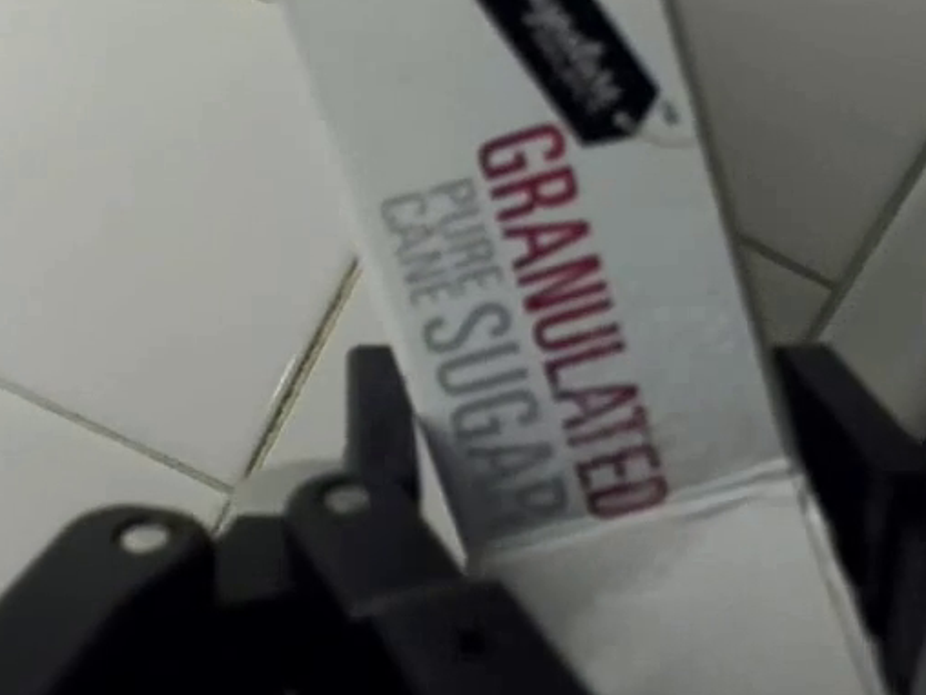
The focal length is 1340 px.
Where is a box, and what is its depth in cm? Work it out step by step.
Pixel: (489, 44)
Endpoints: (405, 377), (740, 277)
Apparent span = √((740 - 405)² + (377 - 277)²) = 350 px
Actual span ≈ 3.8 cm
Distance from the camera = focal length × actual span / apparent span = 1340 × 3.8 / 350 = 14.5 cm
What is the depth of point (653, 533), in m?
0.149
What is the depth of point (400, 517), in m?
0.123
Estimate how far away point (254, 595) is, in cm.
11.9
